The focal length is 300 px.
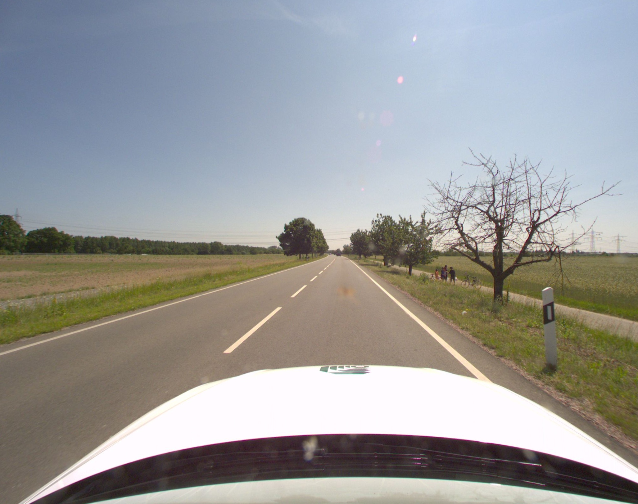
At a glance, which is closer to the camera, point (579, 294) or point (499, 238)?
point (499, 238)

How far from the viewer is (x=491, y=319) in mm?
6591

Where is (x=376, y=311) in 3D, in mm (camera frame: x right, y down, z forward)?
(1518, 1533, 7725)

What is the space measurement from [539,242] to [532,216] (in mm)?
908

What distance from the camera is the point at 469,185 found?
10407 millimetres

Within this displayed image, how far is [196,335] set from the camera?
19.3 feet

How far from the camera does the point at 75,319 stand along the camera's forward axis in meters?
7.61

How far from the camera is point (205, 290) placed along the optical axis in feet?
43.2

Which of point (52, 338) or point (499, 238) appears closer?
point (52, 338)

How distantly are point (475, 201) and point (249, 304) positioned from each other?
27.7 ft

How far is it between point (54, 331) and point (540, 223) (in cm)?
1395

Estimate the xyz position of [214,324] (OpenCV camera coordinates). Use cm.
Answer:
(-224, 156, 675)

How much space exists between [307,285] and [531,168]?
32.9 ft

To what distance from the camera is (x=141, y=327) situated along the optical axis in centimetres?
665

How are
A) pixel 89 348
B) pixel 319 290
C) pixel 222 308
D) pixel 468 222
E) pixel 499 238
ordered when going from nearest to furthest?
1. pixel 89 348
2. pixel 222 308
3. pixel 499 238
4. pixel 319 290
5. pixel 468 222

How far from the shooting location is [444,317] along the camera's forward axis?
6860 mm

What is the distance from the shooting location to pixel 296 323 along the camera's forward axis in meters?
6.62

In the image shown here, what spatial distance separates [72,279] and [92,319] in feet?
85.8

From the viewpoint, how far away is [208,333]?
237 inches

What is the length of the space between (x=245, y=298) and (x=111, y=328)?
4315 mm

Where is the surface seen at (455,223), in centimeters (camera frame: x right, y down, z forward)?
(541, -110, 1149)

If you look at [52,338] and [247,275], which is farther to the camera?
[247,275]

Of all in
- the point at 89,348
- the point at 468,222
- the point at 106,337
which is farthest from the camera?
the point at 468,222
